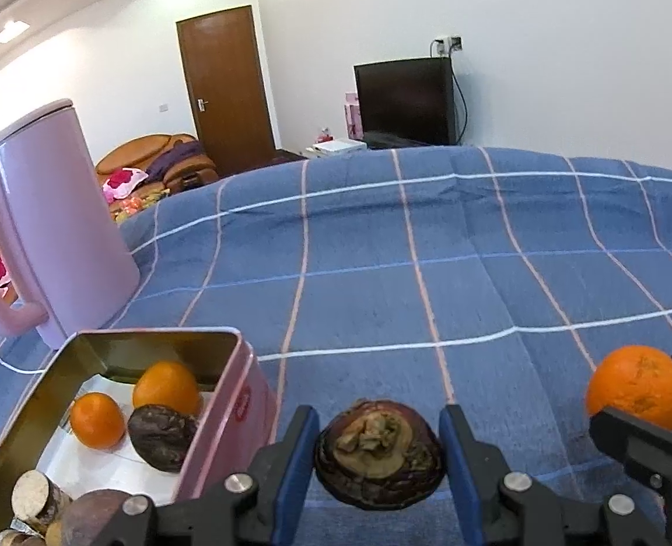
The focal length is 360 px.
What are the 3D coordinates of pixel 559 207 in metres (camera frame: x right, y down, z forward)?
(0.203, -0.068, 0.281)

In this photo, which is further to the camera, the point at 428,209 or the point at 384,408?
the point at 428,209

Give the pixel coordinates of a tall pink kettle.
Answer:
[39,217]

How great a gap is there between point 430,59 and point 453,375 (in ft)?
5.055

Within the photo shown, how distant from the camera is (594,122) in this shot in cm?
89.4

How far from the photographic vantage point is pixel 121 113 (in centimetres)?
310.3

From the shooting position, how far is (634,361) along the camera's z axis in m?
0.094

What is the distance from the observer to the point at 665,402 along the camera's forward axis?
0.077 meters

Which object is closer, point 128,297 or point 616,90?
point 128,297

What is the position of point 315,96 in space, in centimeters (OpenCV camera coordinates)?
(-21.5, -154.7, 285.2)

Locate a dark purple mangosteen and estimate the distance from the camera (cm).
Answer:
(380,465), 9.0 cm

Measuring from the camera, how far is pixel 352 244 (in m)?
0.298

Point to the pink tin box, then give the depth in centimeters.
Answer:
[97,340], 19.4 centimeters

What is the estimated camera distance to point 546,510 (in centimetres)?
5.3

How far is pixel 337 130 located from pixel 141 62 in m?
2.491

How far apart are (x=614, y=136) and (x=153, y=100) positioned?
4037mm

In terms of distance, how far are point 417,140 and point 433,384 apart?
1.630 m

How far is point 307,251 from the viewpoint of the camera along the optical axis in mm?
304

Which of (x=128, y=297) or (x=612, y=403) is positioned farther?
(x=128, y=297)

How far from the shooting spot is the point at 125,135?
10.555ft
